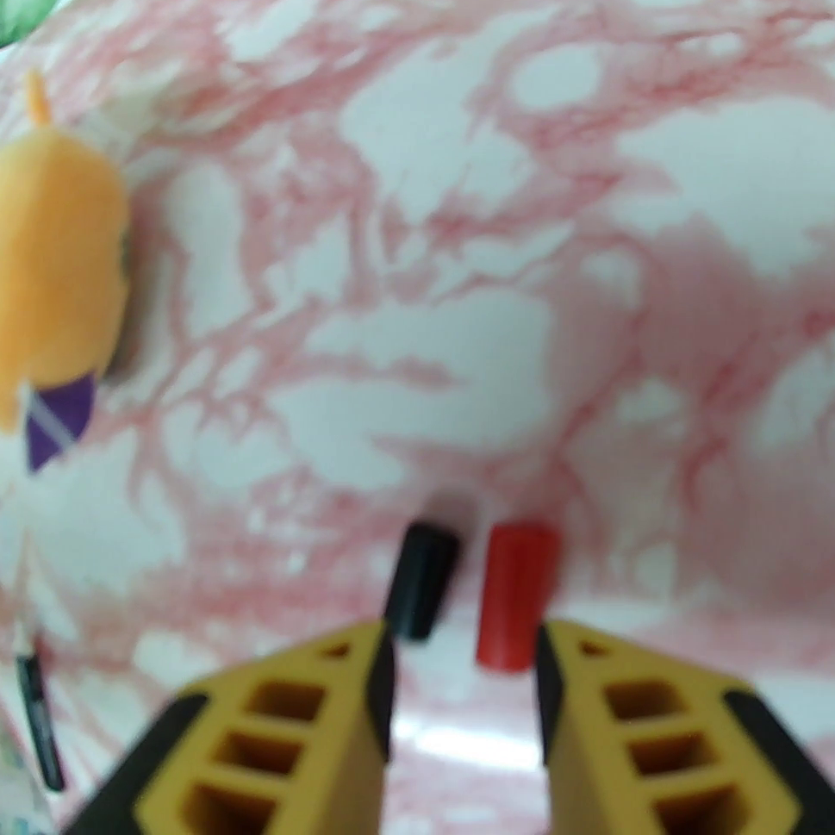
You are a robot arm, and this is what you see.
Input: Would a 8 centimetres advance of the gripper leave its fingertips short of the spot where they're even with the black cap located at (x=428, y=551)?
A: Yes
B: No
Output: B: No
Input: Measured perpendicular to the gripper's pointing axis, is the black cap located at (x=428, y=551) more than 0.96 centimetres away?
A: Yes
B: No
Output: A: Yes
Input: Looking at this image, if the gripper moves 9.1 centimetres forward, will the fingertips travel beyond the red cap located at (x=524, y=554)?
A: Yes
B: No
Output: A: Yes
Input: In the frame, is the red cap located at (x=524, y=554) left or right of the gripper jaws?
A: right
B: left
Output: A: right
